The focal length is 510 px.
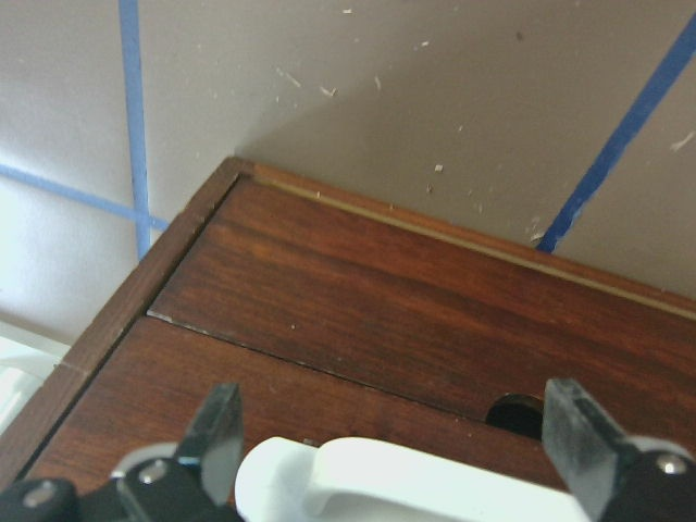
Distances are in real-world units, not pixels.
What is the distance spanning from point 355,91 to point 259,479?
0.173 meters

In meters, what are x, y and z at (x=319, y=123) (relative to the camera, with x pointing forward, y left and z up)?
(0.259, 0.019, 0.069)

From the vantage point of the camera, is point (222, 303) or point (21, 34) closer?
point (222, 303)

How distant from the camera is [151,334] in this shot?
0.193 metres

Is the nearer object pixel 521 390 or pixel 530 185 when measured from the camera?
pixel 521 390

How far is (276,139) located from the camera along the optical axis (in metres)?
0.270

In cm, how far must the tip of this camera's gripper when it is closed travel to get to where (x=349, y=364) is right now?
4.5

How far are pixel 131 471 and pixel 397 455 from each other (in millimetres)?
110

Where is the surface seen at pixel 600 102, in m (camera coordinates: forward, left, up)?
(0.220, -0.106, 0.068)

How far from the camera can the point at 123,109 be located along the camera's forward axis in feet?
0.920

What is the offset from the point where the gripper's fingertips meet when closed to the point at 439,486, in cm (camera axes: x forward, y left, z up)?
(2.0, -1.8, -4.1)

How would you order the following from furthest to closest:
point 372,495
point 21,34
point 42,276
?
1. point 42,276
2. point 21,34
3. point 372,495

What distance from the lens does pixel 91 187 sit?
32.7 cm

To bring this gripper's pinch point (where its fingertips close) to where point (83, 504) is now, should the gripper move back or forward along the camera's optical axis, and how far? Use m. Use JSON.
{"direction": "back", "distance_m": 0.063}

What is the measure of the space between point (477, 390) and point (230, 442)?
110 mm

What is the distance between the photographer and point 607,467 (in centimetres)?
10.5

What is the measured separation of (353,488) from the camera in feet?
0.582

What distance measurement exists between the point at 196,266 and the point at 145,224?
138 millimetres

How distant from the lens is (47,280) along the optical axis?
40.8 centimetres

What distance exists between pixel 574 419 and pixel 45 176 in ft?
1.123

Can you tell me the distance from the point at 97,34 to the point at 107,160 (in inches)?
3.08

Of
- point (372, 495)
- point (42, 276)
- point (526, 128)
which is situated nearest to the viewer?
point (372, 495)

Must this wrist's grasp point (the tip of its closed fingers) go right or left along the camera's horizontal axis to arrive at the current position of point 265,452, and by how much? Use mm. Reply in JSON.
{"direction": "left", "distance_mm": 44}

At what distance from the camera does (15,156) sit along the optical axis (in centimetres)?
32.5

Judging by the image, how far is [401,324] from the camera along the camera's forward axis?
0.222 meters

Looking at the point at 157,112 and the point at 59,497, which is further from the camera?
the point at 157,112

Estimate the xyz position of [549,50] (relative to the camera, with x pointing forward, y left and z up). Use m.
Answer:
(0.211, -0.080, 0.087)
